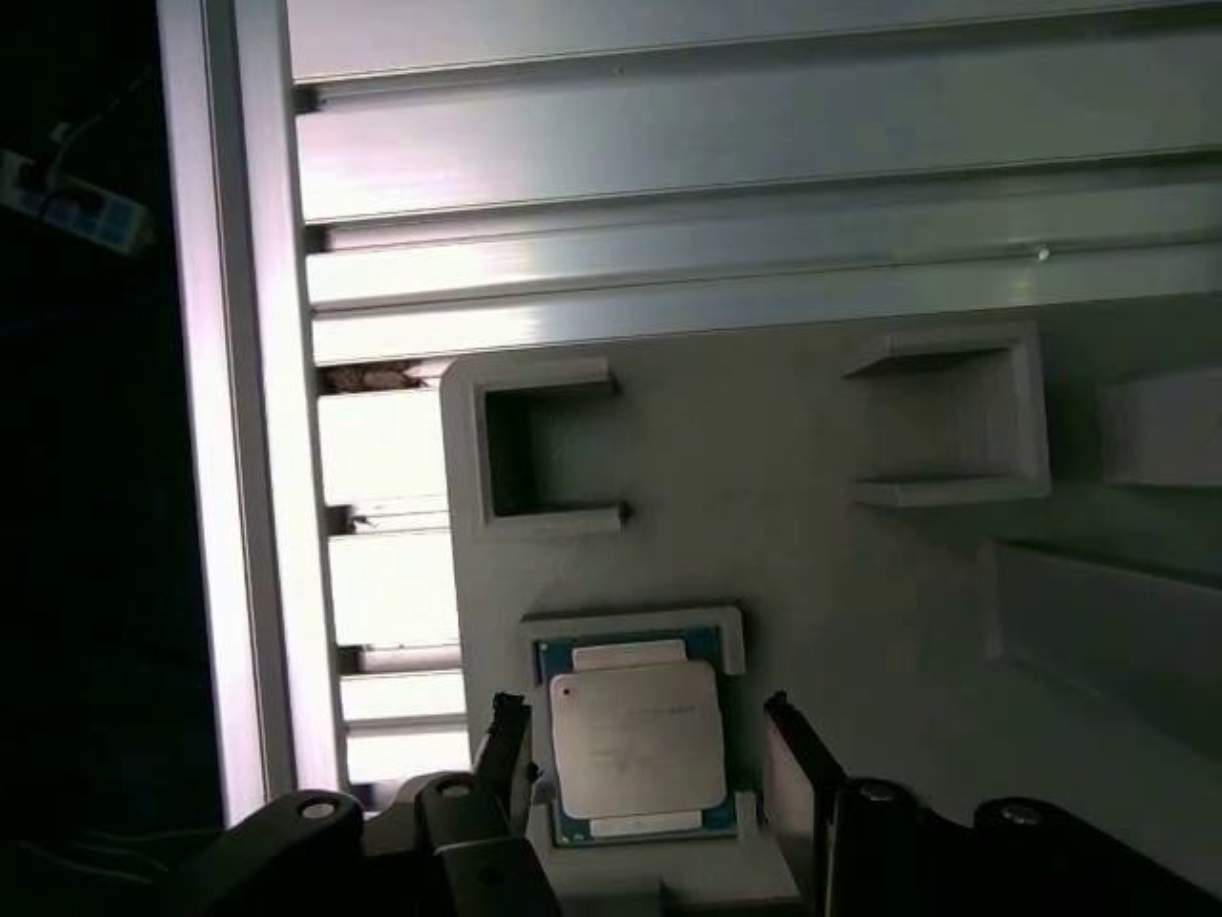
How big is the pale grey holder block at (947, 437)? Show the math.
True size ≈ 3.8 cm
Edge pixels: (938, 330), (953, 503)
Size in pixels = √((953 − 938)² + (503 − 330)²) = 174 px
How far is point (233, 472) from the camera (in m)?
0.213
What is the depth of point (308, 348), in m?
0.214
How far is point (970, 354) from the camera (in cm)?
17.2
